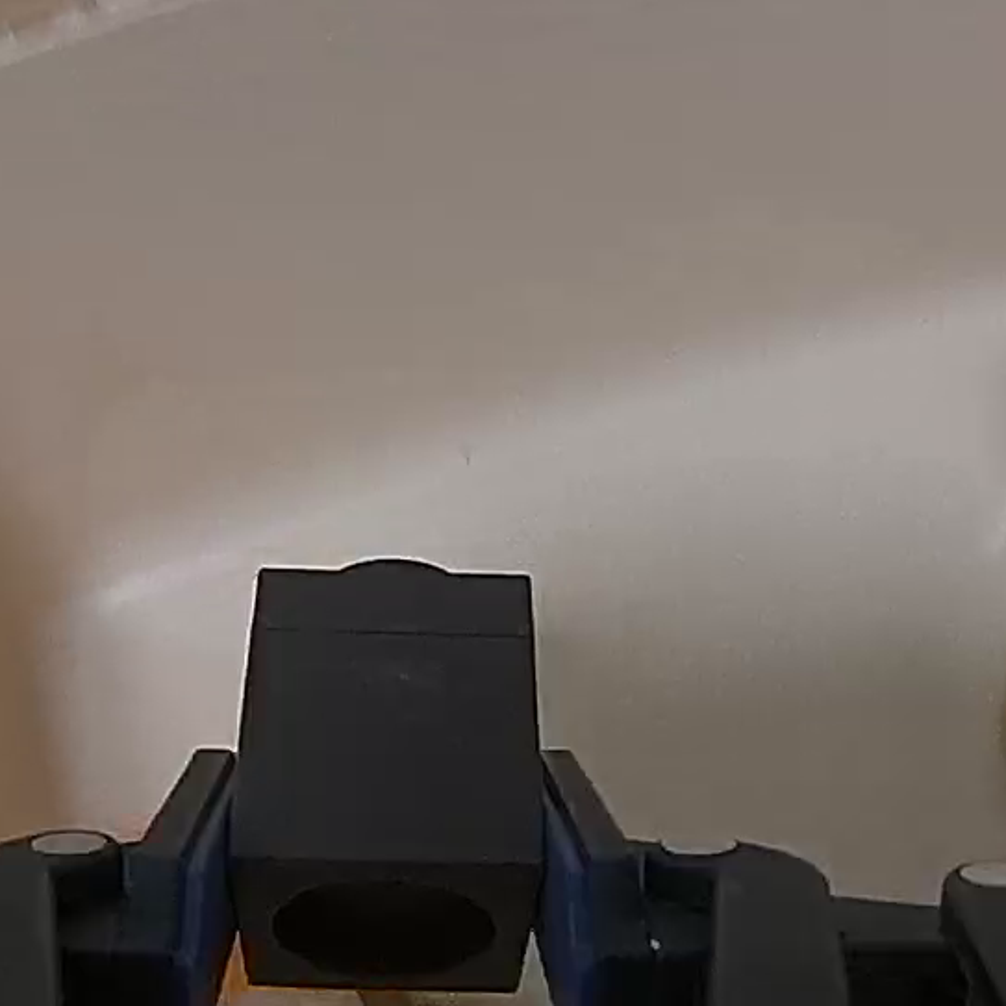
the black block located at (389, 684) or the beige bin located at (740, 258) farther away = The beige bin
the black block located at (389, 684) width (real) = 3.0 cm
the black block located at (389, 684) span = 4.6 cm
